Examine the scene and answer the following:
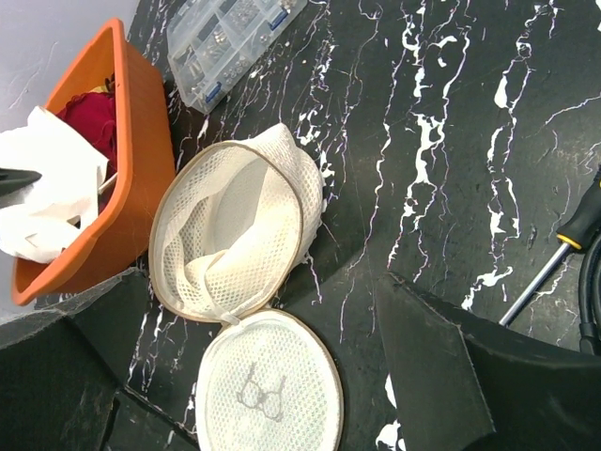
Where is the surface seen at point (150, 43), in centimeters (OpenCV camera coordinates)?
(-28.0, -33.9, 74.7)

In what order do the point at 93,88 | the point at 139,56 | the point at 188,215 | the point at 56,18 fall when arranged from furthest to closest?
the point at 56,18 → the point at 93,88 → the point at 139,56 → the point at 188,215

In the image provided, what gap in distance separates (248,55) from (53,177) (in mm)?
283

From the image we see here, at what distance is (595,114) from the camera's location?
268 millimetres

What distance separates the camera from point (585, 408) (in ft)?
0.177

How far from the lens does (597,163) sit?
0.259 meters

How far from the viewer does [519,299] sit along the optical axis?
25.8 centimetres

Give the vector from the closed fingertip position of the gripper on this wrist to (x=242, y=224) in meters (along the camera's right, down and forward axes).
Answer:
(-0.044, -0.021, 0.266)

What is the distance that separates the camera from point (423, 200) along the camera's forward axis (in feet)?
1.058

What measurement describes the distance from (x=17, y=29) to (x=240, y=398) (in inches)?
29.99

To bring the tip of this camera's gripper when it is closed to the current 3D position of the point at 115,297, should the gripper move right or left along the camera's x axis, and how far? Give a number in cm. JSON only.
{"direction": "left", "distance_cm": 3.9}

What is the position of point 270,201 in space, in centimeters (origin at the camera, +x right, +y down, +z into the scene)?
(-2.8, -2.2, 37.8)

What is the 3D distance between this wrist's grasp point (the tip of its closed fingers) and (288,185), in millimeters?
199

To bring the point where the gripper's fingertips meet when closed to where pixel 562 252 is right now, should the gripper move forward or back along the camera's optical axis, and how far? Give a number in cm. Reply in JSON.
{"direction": "forward", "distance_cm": 10.0}

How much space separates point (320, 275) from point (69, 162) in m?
0.352

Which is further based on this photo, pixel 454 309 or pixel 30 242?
pixel 30 242

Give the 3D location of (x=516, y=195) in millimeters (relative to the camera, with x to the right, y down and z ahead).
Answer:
(146, -20, 282)

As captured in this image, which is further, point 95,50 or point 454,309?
point 95,50

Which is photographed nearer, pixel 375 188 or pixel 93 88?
pixel 375 188

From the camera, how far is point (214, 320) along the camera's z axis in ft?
1.298

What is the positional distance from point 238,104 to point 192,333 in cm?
28.3

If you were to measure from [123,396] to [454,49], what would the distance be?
517mm

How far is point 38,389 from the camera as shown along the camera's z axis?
0.078 m

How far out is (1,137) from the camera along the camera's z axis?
0.499 m

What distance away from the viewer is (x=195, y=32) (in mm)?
574

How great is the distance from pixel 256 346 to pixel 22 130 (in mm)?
423

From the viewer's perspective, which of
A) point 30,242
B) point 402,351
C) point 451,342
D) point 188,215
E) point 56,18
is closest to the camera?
point 451,342
